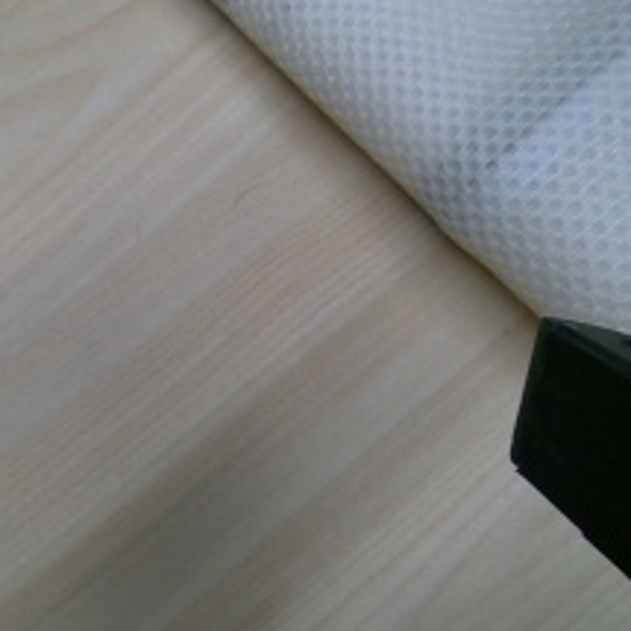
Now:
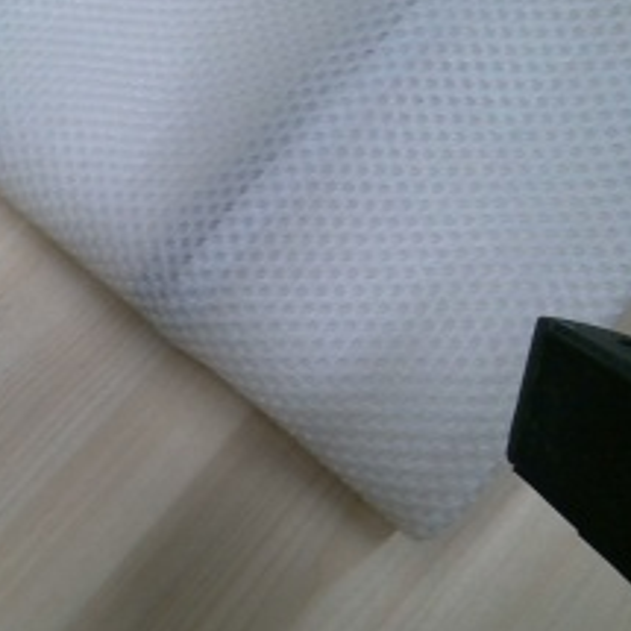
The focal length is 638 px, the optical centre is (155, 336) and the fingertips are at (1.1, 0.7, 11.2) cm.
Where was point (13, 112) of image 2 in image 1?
out of view
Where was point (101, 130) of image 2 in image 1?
[407, 20]
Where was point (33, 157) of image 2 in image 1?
[326, 43]
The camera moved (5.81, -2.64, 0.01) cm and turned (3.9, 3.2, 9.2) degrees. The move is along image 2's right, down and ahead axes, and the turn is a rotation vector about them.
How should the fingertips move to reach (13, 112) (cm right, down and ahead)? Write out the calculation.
Match in image 1: out of view, so can't triangulate
Depth by eye ~ 18.1 cm
Right of the camera = (x - centre x) * depth / focal length = (13 - 155) * 18.1 / 638 = -4.0 cm
Down from the camera = (y - centre y) * depth / focal length = (112 - 336) * 18.1 / 638 = -6.4 cm
Offset = (right, down, depth) - fingertips = (-4.0, -6.4, 18.1) - (1.1, 0.7, 11.2) = (-5.1, -7.1, 6.9) cm
Would closing now pinch that exact spot? no
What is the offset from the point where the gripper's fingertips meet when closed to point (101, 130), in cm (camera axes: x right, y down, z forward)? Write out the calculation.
Match in image 1: (407, 20)
Lens distortion: small
Without the rotation = (407, 20) rotated by (-3.9, -3.2, -9.2) degrees = (312, 46)
Parallax in x = 312 - 101 = 211 px
Pixels from centre = 312 - 155 = 157 px
Depth = (focal length * move right - pixels from centre * move ahead) / parallax = (638 * 5.81 - 157 * 0.01) / 211 = (3706.78 - 1.57) / 211 = 3705.21 / 211 = 17.6 cm
Right of the camera = (x - centre x) * depth / focal length = (101 - 155) * 17.6 / 638 = -1.5 cm
Down from the camera = (y - centre y) * depth / focal length = (130 - 336) * 17.6 / 638 = -5.7 cm
Offset = (right, down, depth) - fingertips = (-1.5, -5.7, 17.6) - (1.1, 0.7, 11.2) = (-2.6, -6.4, 6.4) cm
Would closing now pinch that exact spot? no
